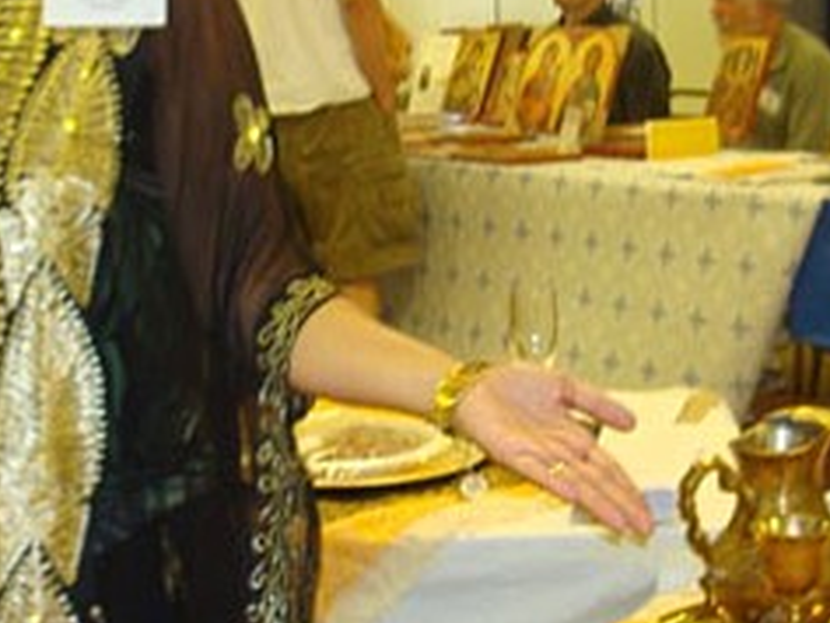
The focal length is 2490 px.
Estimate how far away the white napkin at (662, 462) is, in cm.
288.3
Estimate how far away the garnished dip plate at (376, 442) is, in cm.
273.8
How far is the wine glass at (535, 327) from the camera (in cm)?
231.7
